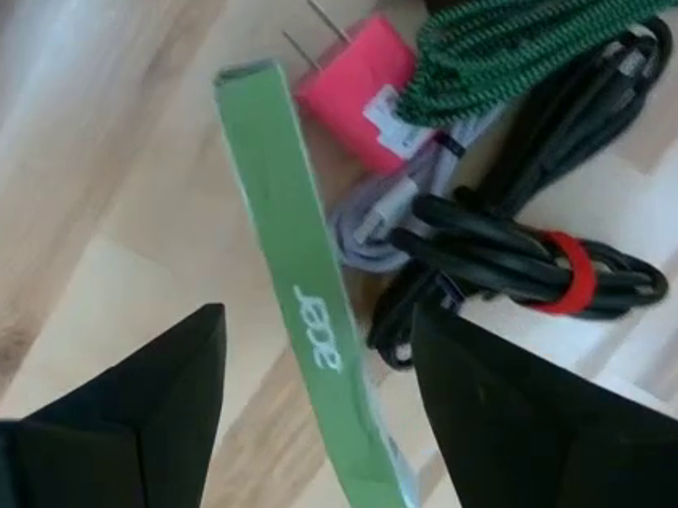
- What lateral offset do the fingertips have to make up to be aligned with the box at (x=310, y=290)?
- Left: 0.1 inches
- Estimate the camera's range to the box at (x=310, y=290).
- About 4.5 inches
